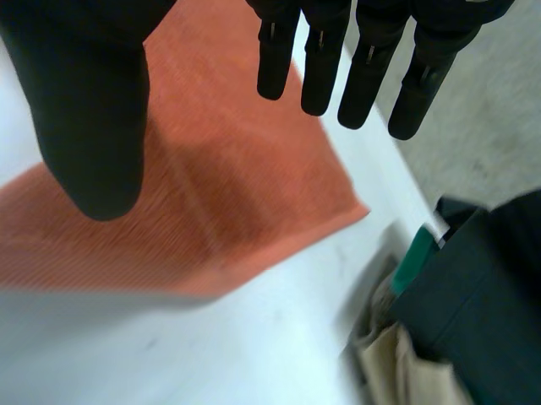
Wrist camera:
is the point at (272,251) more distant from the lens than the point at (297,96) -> no
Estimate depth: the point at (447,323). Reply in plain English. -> The estimated depth of the point at (447,323) from the camera is 20.9 cm.
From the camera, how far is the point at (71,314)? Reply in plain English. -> The point at (71,314) is at a depth of 15.2 cm.
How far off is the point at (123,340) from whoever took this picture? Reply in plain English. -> The camera is separated from the point at (123,340) by 16.3 cm.
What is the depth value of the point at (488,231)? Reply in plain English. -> The distance between the lens and the point at (488,231) is 23.2 cm.
